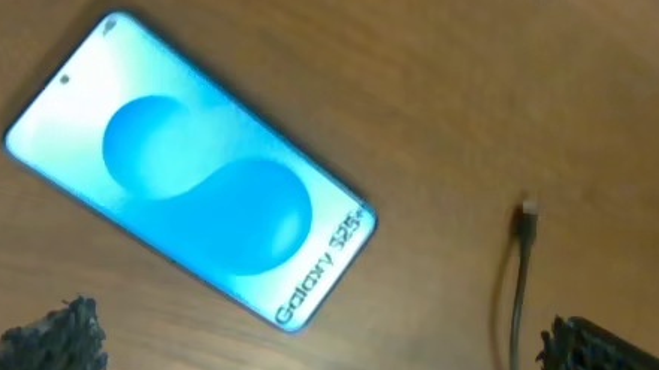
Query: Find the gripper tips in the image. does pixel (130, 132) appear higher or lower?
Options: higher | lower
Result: higher
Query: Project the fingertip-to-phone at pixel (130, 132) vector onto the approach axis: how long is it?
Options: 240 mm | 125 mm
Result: 125 mm
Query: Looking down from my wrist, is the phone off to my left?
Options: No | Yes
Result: Yes
